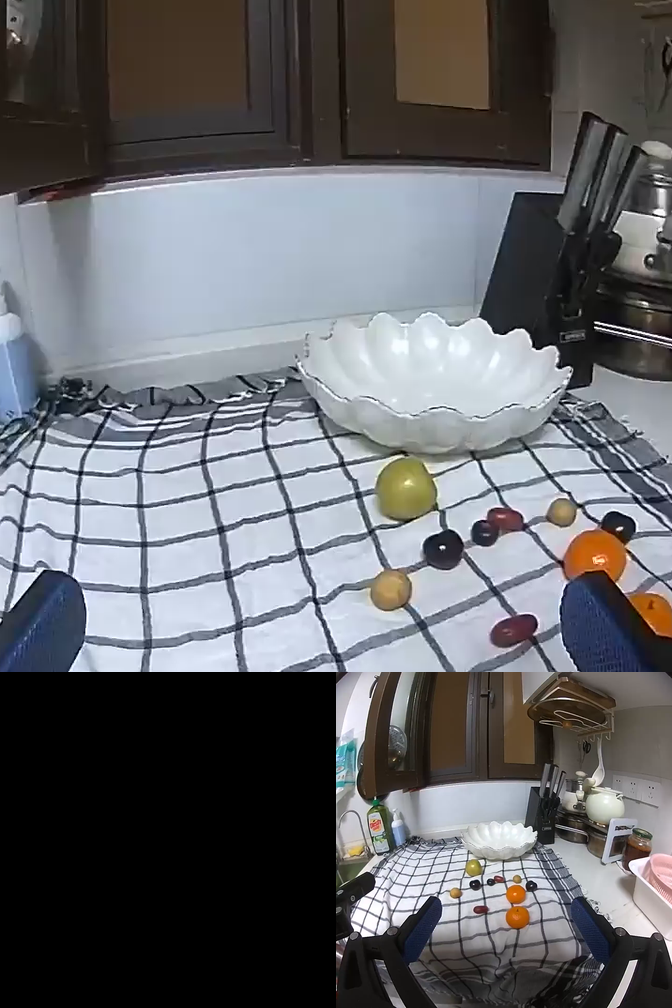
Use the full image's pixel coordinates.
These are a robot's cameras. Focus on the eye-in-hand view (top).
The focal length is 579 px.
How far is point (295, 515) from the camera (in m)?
0.459
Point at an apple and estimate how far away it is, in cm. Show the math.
Position in the image: (405, 488)
Edge pixels: (392, 461), (416, 519)
Apparent size = √((416 - 392)² + (519 - 461)²) = 63 px
True size ≈ 4.8 cm
Depth = focal length · true size / apparent size = 579 · 4.8 / 63 = 44.1 cm
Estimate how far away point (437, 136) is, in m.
0.753
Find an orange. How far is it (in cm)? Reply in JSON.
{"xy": [595, 553], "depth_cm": 35.3}
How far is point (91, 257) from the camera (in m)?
0.613
